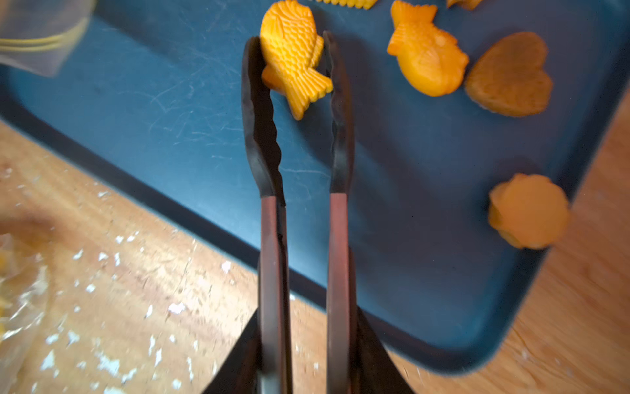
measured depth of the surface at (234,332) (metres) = 0.157
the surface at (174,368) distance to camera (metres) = 0.157
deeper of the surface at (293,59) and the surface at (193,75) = surface at (193,75)
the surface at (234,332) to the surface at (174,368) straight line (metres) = 0.050
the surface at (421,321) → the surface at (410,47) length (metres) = 0.166
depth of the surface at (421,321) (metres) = 0.150
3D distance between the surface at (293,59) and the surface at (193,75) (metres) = 0.077
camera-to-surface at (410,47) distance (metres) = 0.136
